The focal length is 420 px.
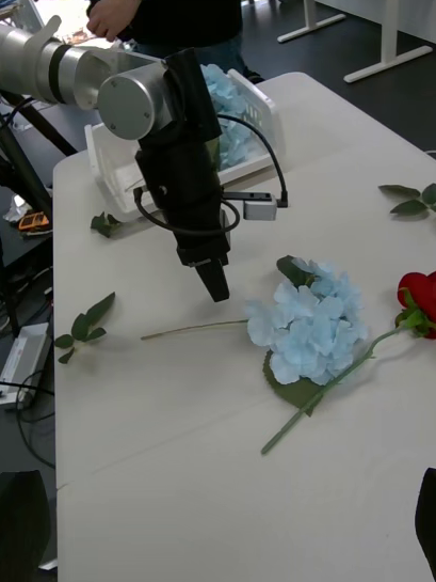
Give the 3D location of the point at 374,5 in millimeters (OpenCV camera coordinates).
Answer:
(1130, -2056, 2907)

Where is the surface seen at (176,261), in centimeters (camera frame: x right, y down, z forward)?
(-7.2, -5.2, 72.8)

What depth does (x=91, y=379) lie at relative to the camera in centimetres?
60.3

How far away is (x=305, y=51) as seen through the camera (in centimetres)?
301.5

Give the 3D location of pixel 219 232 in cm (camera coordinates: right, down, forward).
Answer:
(0.1, -7.0, 49.5)

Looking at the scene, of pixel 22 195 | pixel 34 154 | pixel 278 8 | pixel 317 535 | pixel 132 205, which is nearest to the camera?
pixel 317 535

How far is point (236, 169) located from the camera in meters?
0.805

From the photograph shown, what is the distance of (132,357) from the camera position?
0.610 m

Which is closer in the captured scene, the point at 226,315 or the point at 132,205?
the point at 226,315

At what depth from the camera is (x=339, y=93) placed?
248.6 cm

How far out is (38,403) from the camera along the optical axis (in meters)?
1.552

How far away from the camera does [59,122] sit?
11.232 feet

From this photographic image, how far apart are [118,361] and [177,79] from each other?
1.256 feet

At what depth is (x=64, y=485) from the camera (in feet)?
1.666

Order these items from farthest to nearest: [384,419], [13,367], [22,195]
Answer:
1. [13,367]
2. [22,195]
3. [384,419]

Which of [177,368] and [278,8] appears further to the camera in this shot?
[278,8]

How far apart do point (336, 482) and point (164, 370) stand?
10.22 inches

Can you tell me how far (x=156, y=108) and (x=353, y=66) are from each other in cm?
275.4

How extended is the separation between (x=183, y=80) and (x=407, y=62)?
2704mm

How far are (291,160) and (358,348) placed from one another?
18.26 inches

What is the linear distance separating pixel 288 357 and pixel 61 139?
3.895 feet

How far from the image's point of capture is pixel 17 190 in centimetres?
116.3

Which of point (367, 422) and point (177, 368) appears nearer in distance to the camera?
point (367, 422)
